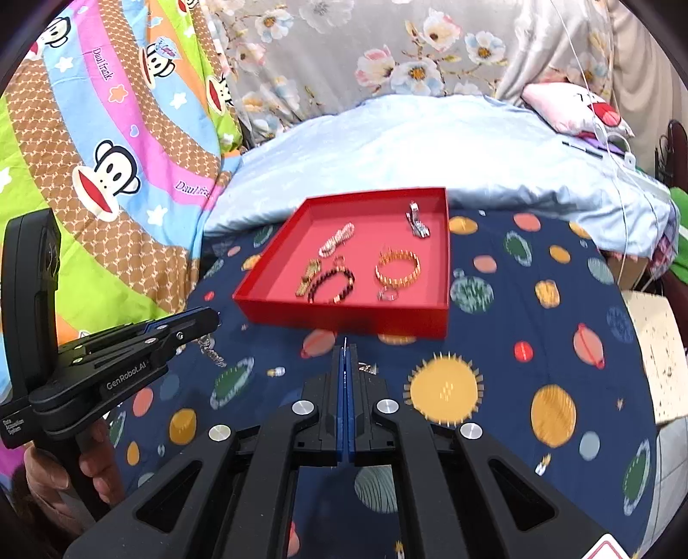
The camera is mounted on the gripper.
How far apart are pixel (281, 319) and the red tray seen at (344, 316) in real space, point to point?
8 centimetres.
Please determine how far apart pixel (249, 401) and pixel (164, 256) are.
42 centimetres.
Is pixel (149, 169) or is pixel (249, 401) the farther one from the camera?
Pixel (149, 169).
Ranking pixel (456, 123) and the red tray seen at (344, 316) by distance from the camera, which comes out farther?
Pixel (456, 123).
